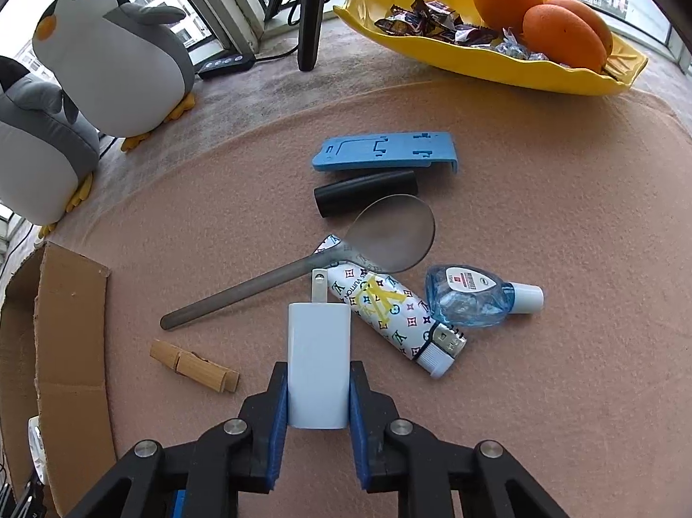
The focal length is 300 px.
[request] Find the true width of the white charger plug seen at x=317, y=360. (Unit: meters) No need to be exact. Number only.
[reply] 0.02
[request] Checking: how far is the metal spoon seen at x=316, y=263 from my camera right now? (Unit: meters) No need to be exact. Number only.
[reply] 0.14
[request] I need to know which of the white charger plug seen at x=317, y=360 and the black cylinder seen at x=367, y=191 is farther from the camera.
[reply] black cylinder
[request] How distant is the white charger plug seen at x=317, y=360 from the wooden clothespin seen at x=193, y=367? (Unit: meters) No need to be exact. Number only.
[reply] 0.08
